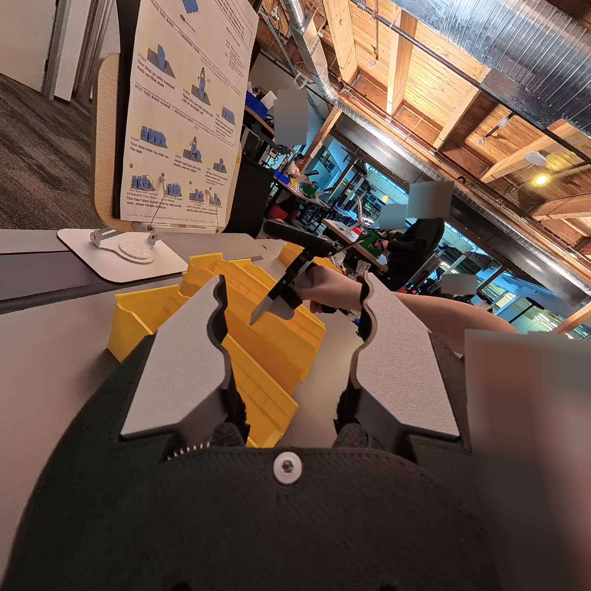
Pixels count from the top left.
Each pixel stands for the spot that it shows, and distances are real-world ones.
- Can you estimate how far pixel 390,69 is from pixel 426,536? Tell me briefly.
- Best guess: 555.3 cm.
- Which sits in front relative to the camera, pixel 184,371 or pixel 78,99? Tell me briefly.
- Pretty sure it's pixel 184,371.
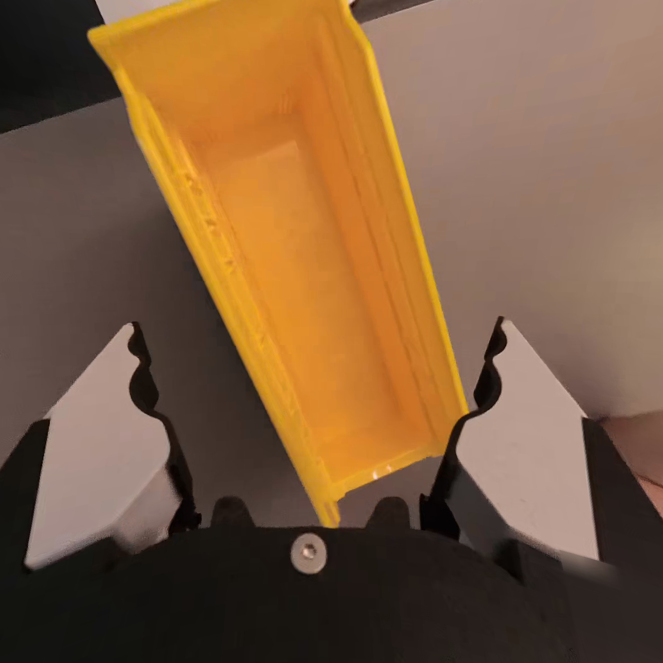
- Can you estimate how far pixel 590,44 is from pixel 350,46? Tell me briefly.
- Best guess: 35.5 cm.
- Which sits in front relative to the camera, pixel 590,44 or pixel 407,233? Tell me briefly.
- Pretty sure it's pixel 407,233.
